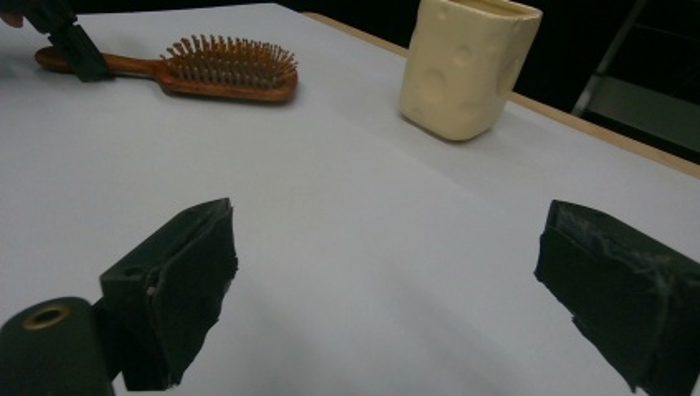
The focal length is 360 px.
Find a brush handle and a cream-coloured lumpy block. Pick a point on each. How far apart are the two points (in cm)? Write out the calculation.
Brush handle: at (127, 65), depth ~ 34.0 cm
Cream-coloured lumpy block: at (472, 37), depth ~ 27.0 cm
Gap in the image plane ~ 30.5 cm
Depth gap = 34.0 - 27.0 = 7.0 cm
Straight-line distance = sqrt(gap in the image plane**2 + depth gap**2) = sqrt(30.5**2 + 7.0**2) = 31.3 cm
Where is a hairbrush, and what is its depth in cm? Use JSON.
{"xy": [230, 68], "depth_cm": 33.9}
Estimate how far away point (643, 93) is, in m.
1.358
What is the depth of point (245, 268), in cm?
19.3
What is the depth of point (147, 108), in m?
0.311
